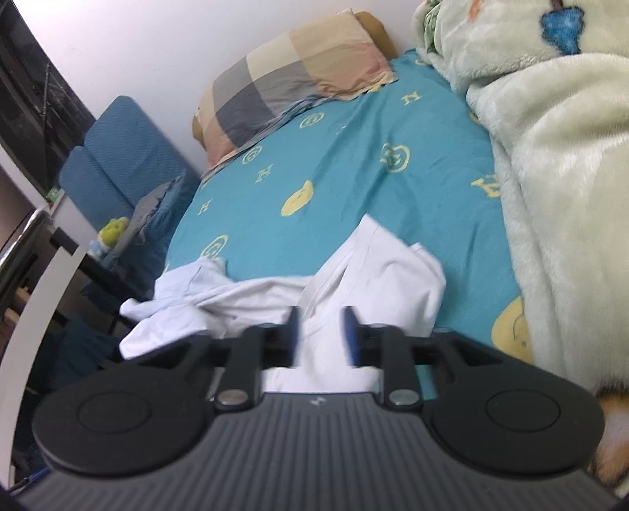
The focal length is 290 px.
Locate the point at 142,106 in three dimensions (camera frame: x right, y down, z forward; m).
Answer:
(-0.797, -0.620, 1.028)

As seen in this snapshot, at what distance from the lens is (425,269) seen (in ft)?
0.641

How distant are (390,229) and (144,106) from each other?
1259 mm

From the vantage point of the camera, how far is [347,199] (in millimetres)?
414

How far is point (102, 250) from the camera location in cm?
108.2

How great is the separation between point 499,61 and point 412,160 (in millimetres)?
235

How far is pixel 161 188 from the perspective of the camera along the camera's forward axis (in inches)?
43.89

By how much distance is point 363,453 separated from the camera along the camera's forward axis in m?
0.042

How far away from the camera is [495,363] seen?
6.6cm

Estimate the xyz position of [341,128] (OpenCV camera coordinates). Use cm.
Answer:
(4.6, -24.7, 58.9)

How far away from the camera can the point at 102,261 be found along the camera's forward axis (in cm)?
107.7

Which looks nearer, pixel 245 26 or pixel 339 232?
pixel 339 232

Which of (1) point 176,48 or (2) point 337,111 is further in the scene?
(1) point 176,48

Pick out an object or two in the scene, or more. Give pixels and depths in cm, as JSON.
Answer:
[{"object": "pale green fleece blanket", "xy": [550, 138], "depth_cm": 12.7}]

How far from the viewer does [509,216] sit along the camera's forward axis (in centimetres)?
20.2

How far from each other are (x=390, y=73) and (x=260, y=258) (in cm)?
62.3

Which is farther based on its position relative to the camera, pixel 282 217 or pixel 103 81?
pixel 103 81

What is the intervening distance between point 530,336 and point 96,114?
1.644m
